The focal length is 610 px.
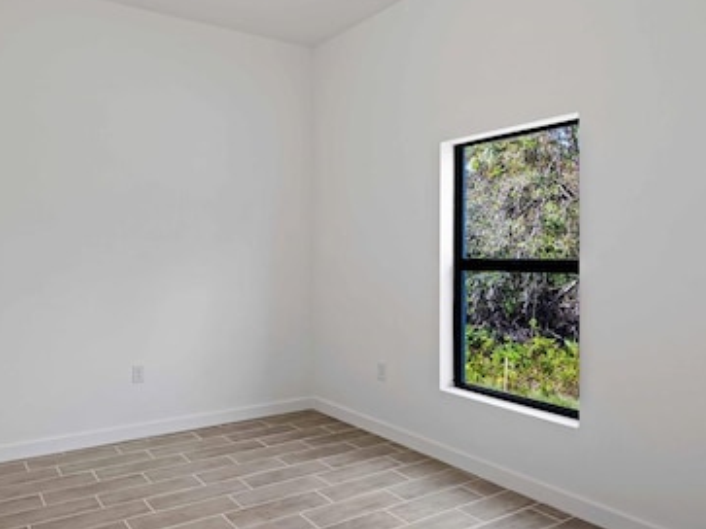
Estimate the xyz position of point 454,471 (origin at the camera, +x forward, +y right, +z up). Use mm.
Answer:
(3374, 523, -1107)

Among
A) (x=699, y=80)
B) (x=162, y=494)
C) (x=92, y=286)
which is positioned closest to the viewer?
(x=699, y=80)

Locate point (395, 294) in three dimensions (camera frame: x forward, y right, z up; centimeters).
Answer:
(386, 25, -19)

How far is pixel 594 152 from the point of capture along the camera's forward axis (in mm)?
2796

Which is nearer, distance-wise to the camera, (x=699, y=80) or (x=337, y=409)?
(x=699, y=80)

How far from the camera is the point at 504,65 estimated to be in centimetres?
316

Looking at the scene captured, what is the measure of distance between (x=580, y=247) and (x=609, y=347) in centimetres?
45

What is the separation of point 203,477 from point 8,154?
2096 mm

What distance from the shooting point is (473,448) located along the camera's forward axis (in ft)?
11.0

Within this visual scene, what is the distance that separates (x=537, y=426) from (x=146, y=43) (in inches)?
125

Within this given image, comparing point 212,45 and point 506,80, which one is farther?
point 212,45

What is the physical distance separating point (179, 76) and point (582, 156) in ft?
8.31

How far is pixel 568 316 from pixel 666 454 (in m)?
0.74

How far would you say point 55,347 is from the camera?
11.2ft

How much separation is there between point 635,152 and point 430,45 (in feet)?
4.65

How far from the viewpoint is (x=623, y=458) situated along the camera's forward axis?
272 cm

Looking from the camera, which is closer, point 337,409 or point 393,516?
point 393,516

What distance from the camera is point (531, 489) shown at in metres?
3.05

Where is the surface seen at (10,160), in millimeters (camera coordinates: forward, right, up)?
(3249, -1949, 591)

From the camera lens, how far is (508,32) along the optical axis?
314 centimetres

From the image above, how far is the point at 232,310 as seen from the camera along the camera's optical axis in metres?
4.18

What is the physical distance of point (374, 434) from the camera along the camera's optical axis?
399 centimetres

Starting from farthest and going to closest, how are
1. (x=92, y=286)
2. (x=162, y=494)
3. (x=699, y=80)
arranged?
(x=92, y=286) → (x=162, y=494) → (x=699, y=80)
